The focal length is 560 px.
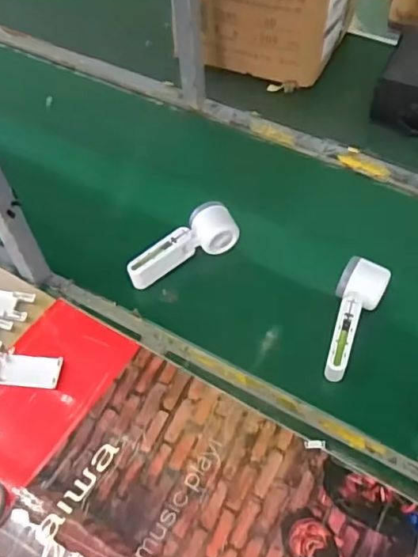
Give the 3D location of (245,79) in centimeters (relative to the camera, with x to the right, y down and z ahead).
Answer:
(6.7, -36.2, 104.4)

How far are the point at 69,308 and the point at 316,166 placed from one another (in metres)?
0.454

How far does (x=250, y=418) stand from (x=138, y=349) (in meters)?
0.168

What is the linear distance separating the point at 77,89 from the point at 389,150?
57.9 centimetres

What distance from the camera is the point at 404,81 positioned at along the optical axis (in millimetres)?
878

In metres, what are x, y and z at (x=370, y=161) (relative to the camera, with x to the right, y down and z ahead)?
(0.255, -0.185, 0.891)

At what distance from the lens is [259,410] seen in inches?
25.46

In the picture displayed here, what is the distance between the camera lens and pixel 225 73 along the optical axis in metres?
1.051

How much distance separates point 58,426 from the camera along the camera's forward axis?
0.645m

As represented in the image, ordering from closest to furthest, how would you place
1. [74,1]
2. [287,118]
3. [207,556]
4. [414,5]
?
[207,556], [287,118], [74,1], [414,5]

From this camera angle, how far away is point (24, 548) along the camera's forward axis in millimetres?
567

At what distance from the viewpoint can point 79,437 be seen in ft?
2.097

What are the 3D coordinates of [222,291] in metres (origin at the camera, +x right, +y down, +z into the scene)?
(0.021, 0.020, 0.830)

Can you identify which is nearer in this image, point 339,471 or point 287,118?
point 339,471

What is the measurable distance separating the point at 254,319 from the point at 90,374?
279 millimetres

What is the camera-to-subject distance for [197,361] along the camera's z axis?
69.5 cm

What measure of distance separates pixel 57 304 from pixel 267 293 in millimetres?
312

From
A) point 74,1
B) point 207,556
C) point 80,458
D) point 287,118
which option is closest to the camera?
point 207,556

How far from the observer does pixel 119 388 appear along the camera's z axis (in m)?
0.672

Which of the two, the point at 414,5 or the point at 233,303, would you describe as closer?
the point at 233,303

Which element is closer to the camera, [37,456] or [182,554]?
[182,554]

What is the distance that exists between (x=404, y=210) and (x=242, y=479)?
19.27 inches

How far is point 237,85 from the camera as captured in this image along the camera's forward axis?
1.034 metres
